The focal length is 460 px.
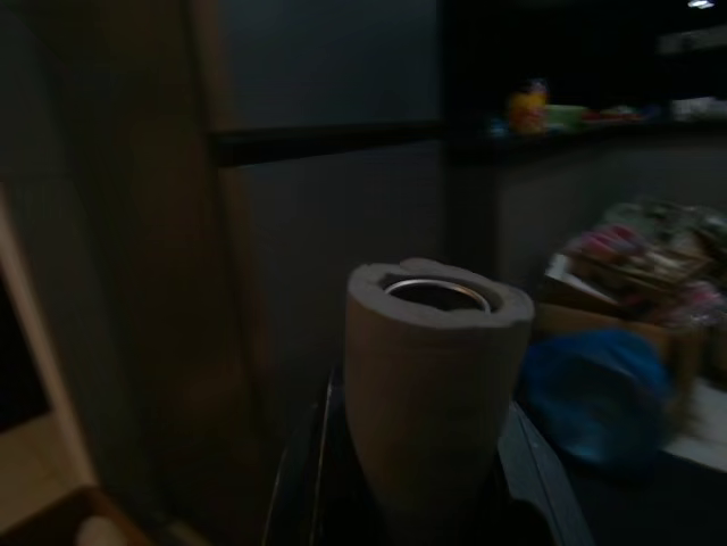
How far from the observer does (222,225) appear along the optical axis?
0.58 meters

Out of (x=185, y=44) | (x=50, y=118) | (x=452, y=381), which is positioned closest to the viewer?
(x=452, y=381)

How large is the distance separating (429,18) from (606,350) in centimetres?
78.7

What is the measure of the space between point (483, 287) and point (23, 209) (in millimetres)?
990

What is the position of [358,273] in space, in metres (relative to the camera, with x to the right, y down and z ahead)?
(-0.001, 0.001, 0.075)

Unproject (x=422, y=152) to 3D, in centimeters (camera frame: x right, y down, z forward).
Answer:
(10.9, -21.6, 87.5)

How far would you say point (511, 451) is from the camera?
0.07m

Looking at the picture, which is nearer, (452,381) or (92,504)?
(452,381)

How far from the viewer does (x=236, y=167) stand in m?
0.56

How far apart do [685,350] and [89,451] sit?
1.32 m

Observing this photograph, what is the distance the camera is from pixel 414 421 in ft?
0.20

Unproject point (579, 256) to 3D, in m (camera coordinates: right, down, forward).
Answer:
(0.589, -0.030, 1.263)

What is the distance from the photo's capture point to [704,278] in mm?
1293

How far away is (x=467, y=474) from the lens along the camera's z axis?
0.215 feet

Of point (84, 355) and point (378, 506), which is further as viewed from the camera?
point (84, 355)

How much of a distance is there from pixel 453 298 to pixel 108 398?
1.06 meters

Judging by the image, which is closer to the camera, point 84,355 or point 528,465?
point 528,465

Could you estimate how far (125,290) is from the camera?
33.69 inches

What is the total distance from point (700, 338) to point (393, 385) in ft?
4.38

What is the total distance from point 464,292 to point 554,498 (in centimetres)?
3.2

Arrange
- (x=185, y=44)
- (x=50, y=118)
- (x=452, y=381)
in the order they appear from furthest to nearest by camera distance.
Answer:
(x=50, y=118) → (x=185, y=44) → (x=452, y=381)

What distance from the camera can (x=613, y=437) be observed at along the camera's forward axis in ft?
3.28

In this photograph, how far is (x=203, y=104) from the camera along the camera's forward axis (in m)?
0.54
